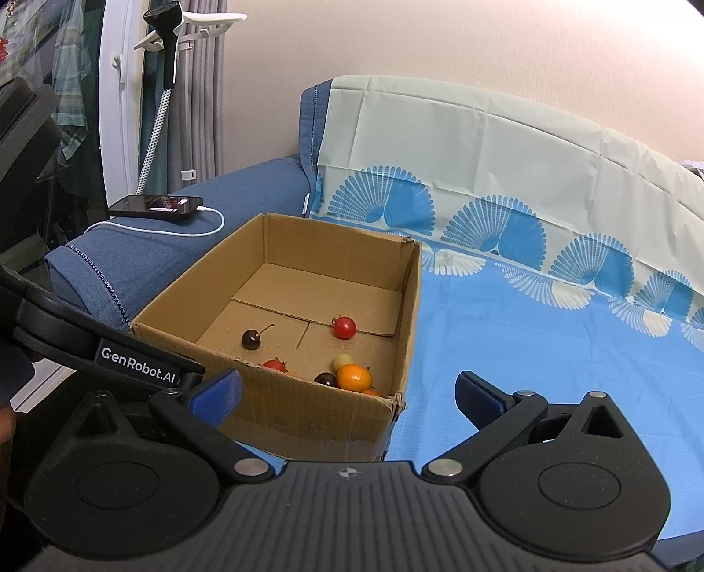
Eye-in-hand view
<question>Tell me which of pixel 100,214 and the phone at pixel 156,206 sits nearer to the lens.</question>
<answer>The phone at pixel 156,206.</answer>
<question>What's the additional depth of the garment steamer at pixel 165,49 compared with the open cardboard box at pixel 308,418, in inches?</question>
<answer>~12.3 inches.</answer>
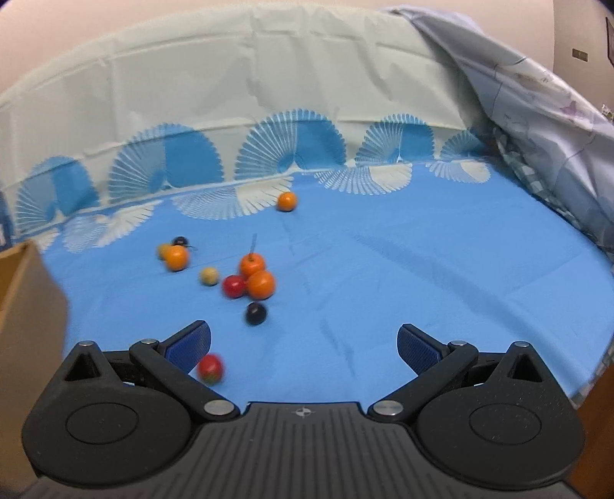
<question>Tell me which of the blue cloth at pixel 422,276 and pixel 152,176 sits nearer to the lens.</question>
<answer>The blue cloth at pixel 422,276.</answer>
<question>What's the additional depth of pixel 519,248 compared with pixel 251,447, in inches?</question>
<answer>~15.3 inches.</answer>
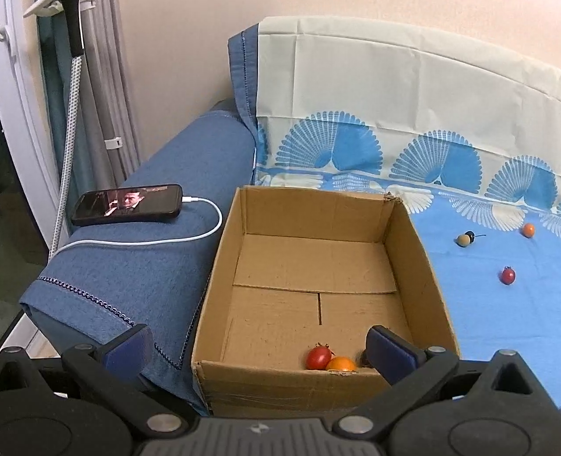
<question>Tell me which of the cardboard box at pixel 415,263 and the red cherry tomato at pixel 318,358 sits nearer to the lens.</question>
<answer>The red cherry tomato.</answer>
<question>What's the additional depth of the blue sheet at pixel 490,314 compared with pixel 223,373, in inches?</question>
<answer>~8.0 inches.</answer>
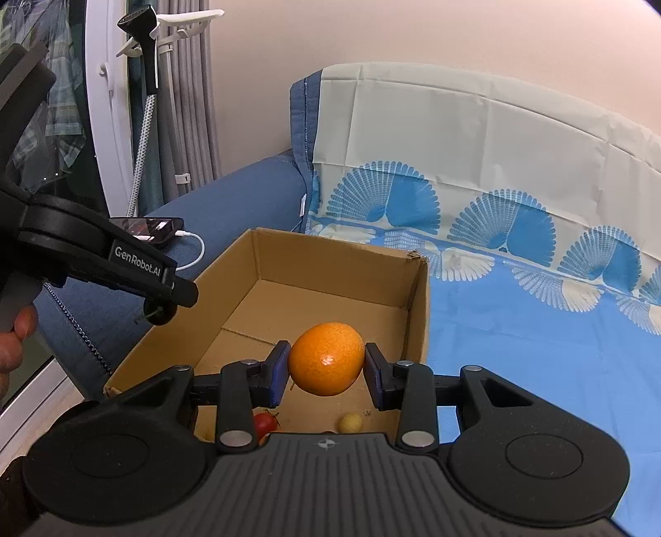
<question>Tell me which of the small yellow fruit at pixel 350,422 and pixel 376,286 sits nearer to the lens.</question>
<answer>The small yellow fruit at pixel 350,422.</answer>
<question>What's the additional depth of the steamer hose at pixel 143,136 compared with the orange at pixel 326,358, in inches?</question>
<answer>~20.9 inches.</answer>
